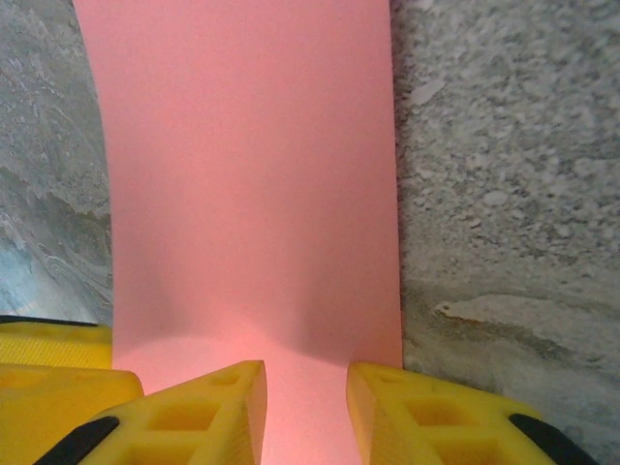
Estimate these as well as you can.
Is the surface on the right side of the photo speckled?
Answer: Yes, the surface on the right has a speckled pattern.
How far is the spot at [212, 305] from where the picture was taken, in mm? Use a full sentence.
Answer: The estimated depth of the spot at [212, 305] from the camera is 114mm.
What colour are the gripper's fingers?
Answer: The gripper's fingers are mostly yellow.
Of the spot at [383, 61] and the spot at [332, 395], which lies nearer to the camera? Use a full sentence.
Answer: The spot at [383, 61] and the spot at [332, 395] differ in depth, and the closer of them is the spot at [383, 61].
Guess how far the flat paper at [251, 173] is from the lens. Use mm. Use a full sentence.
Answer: The flat paper at [251, 173] appears at a camera distance of 90mm.
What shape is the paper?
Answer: It looks like a long rectangular strip.
